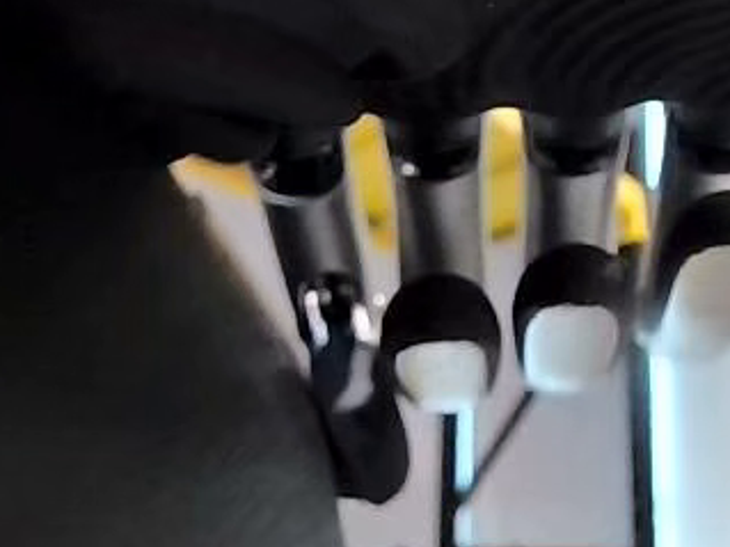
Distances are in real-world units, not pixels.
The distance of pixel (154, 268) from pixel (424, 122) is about 1.8 in.
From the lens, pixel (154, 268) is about 2.9 in away.
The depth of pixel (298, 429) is 3.2 in.
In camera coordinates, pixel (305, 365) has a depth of 4.6 in.
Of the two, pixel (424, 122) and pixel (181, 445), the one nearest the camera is pixel (181, 445).
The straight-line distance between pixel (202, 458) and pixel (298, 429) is 0.6 in.
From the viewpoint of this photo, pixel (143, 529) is 2.5 in away.
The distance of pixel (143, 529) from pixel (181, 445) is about 0.3 in.
